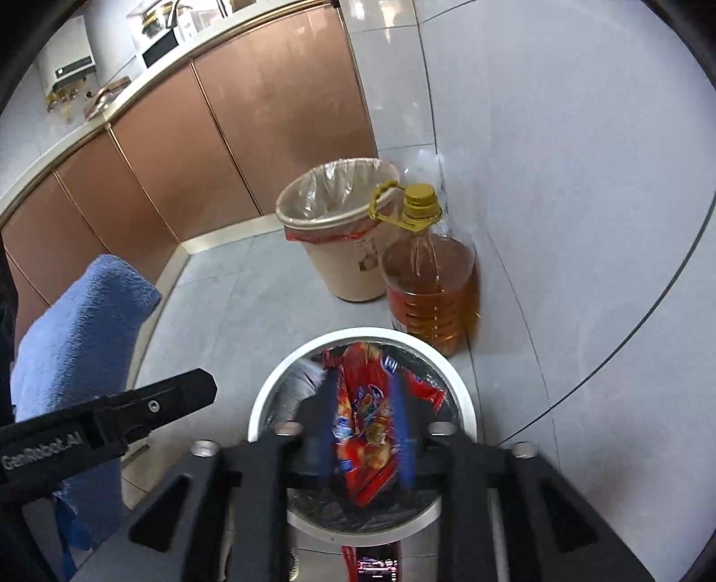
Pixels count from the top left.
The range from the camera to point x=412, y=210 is 33.4 centimetres.
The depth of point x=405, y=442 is 7.4 centimetres.
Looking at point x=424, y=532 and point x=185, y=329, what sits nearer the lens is point x=424, y=532.
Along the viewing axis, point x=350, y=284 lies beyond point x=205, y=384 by 51.1 centimetres.
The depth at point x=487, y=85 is 19.2 centimetres.
